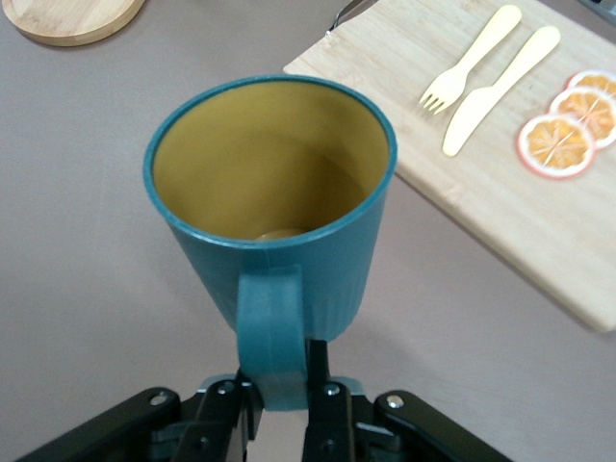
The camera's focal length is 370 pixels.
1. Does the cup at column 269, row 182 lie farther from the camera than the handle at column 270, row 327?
yes
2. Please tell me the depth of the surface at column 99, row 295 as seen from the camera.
approximately 279 mm
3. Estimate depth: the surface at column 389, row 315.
approximately 275 mm
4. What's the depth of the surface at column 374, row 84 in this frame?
approximately 328 mm
